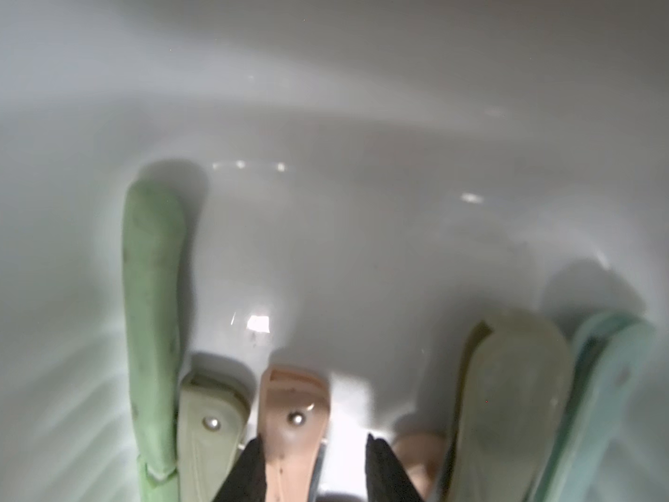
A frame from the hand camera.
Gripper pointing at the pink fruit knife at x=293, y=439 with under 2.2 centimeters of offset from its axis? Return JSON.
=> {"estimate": true}
